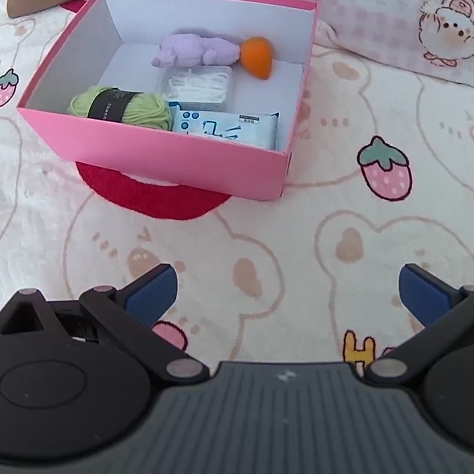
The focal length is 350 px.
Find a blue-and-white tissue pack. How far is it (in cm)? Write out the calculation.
Pixel: (230, 127)
Edge pixels: (172, 121), (276, 131)
Apparent size = sqrt((276 - 172)**2 + (131 - 121)**2) = 104 px
Actual size ~ 11.4 cm
Distance from the camera = focal length * actual size / apparent size = 350 * 11.4 / 104 = 38.4 cm
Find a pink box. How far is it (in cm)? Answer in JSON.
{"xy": [169, 153], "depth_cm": 30.2}
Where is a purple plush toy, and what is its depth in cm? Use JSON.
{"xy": [192, 50], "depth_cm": 38.3}
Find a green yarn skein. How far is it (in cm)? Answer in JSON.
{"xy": [120, 111], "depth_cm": 31.7}
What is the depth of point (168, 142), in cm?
28.5
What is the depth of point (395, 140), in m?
0.407
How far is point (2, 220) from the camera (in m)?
0.319
